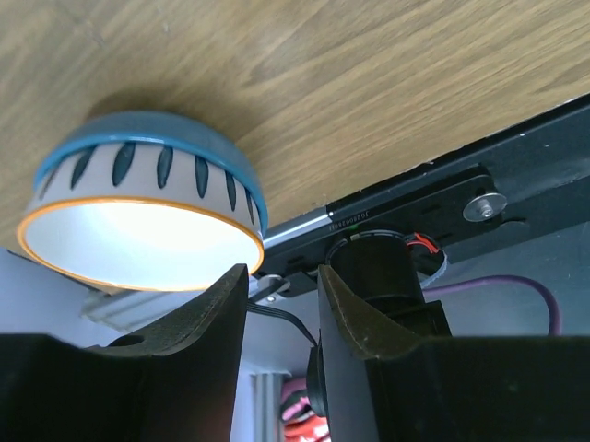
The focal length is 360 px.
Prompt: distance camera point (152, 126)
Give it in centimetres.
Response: 15.7 cm

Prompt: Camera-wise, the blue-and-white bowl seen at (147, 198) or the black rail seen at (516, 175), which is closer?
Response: The blue-and-white bowl

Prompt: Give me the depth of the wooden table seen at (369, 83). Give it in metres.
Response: 0.184 m

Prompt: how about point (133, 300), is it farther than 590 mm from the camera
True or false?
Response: False

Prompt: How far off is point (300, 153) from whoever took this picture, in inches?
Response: 8.6 in

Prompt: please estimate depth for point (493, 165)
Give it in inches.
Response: 9.3 in

